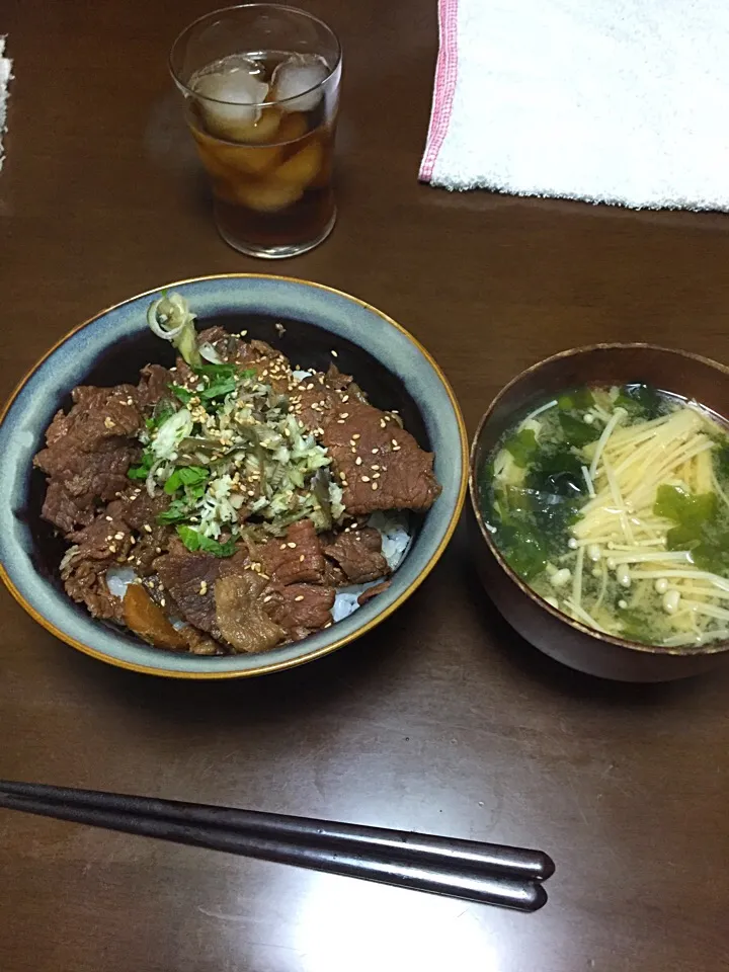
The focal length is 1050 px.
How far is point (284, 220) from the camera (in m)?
0.49
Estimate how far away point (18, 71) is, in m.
0.57
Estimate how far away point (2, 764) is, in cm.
37.8
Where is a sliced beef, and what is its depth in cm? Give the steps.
Location: (88, 454)
Edges: (59, 528), (119, 385)
Apparent size = sqrt((119 - 59)^2 + (528 - 385)^2) = 155 px
True size: about 5.7 cm
Distance = focal length * true size / apparent size = 1050 * 5.7 / 155 = 38.6 cm
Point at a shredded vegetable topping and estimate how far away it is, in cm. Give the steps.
Location: (230, 452)
Edges: (149, 312), (282, 533)
Apparent size = sqrt((282 - 149)^2 + (533 - 312)^2) = 258 px
True size: about 9.8 cm
Distance = focal length * true size / apparent size = 1050 * 9.8 / 258 = 39.9 cm
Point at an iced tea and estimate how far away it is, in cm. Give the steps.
Location: (267, 149)
Edges: (251, 54), (284, 254)
Apparent size = sqrt((284 - 251)^2 + (254 - 54)^2) = 203 px
True size: about 9.0 cm
Distance = focal length * true size / apparent size = 1050 * 9.0 / 203 = 46.6 cm
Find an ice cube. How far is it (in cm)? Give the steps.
Location: (232, 102)
Edges: (206, 74), (261, 140)
Apparent size = sqrt((261 - 206)^2 + (140 - 74)^2) = 86 px
True size: about 3.7 cm
Distance = focal length * true size / apparent size = 1050 * 3.7 / 86 = 45.2 cm
